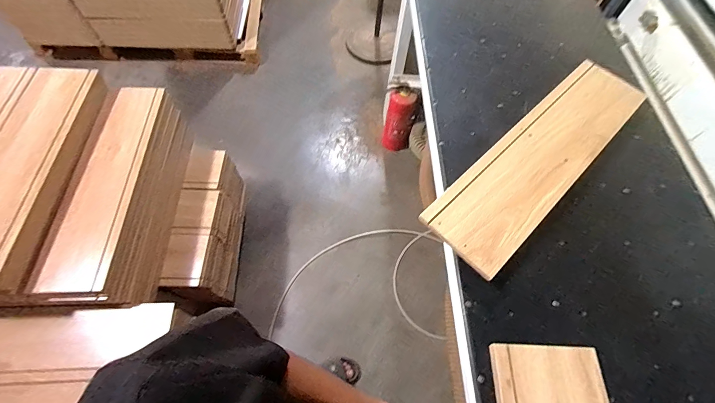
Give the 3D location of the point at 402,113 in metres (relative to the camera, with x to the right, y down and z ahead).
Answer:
(0.212, -0.419, 1.634)

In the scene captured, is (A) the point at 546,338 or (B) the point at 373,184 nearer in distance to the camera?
(A) the point at 546,338

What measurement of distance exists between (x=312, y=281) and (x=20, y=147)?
1.057 meters

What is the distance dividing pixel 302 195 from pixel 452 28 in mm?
1034

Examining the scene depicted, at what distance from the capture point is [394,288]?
1538mm

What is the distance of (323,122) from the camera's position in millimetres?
1920

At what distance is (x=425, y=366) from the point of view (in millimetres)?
1376

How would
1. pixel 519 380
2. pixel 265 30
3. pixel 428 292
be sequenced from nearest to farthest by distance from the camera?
pixel 519 380 → pixel 428 292 → pixel 265 30

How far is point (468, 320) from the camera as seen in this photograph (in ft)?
2.045

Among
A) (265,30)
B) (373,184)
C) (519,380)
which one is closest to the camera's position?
(519,380)

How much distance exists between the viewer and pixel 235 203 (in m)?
1.396

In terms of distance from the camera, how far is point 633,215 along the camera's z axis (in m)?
0.738

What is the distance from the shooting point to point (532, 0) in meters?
1.064

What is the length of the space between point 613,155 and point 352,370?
1.114 m

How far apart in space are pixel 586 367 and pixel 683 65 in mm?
1080

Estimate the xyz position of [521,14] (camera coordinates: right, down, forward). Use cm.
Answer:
(49.6, -56.5, 103.9)

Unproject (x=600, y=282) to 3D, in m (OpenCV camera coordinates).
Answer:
(0.477, 0.158, 0.675)

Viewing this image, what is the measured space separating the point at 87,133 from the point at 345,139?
1.129 metres

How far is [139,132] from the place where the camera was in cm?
103.2

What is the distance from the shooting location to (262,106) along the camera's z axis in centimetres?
198.0

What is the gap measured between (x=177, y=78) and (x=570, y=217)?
2038mm
